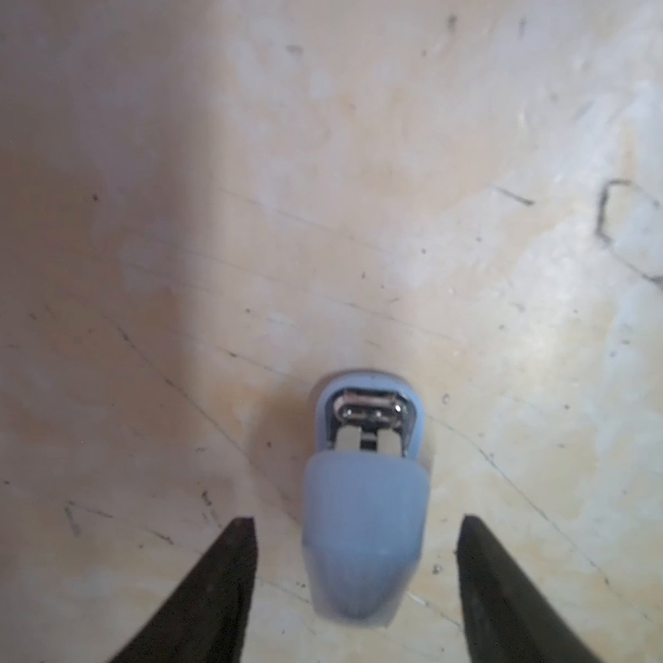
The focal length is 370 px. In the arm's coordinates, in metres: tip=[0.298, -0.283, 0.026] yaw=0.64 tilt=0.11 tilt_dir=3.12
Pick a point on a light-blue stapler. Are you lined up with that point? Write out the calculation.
Light-blue stapler: at (366, 515)
Where the gripper would land: (358, 479)
Gap right in the picture ≈ 0.004 m
Gap up in the picture ≈ 0.028 m (as if seen from straight overhead; perspective puts the point's pixel below the landing spot)
Picture right, in the arm's axes = (cos(yaw), sin(yaw)) = (cos(0.64), sin(0.64)) = (0.802, 0.597)
Picture up, in the arm's axes = (-sin(yaw), cos(yaw)) = (-0.597, 0.802)
Move = gap right × picture right + gap up × picture up = 0.004 × (0.802, 0.597) + 0.028 × (-0.597, 0.802) = (-0.014, 0.025) m
New position = tip + move = (0.298, -0.283) + (-0.014, 0.025) = (0.284, -0.258) m
Distance to move = √((-0.014)² + 0.025²) = 0.029 m
Lined up (within 0.02 m)? 0.029 ≥ 0.02, so no
